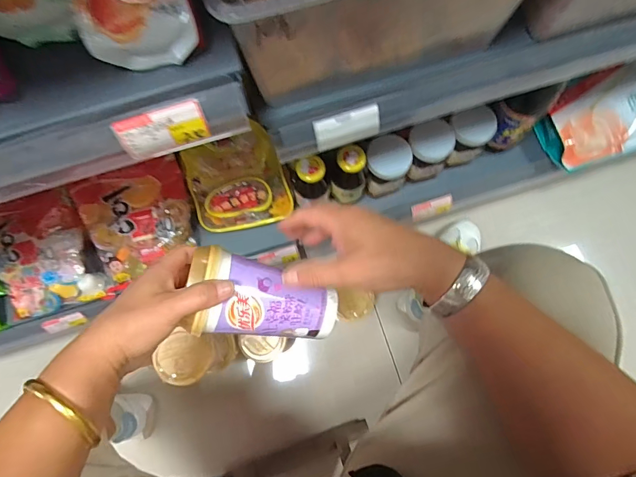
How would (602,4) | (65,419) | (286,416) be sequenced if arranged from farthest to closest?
(286,416), (602,4), (65,419)

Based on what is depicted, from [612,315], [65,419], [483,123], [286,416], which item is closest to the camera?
[65,419]

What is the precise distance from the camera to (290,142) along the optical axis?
1.422 ft

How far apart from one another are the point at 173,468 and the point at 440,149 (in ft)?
2.56

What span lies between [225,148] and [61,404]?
16.89 inches

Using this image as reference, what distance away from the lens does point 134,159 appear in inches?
13.61

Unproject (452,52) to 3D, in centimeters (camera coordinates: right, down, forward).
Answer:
(14.4, -19.9, 41.1)

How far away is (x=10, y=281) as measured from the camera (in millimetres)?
630

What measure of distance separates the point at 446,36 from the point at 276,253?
432 millimetres

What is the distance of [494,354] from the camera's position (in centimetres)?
27.9

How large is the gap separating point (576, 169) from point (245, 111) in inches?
24.21

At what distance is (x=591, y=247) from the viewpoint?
1226 millimetres

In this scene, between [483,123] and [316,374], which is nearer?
[483,123]

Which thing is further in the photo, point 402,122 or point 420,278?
point 402,122

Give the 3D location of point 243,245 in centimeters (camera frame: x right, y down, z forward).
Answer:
(-13.5, 1.2, 69.3)

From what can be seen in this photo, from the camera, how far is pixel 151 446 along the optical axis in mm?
754

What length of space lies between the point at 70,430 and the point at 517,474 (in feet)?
1.07

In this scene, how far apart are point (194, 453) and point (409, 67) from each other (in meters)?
0.79

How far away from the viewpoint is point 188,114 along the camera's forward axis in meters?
0.32

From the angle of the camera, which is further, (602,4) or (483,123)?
(483,123)

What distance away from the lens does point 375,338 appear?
0.79 metres

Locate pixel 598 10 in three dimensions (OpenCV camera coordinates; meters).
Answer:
(0.290, -0.235, 0.396)

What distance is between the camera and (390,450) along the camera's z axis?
14.52 inches
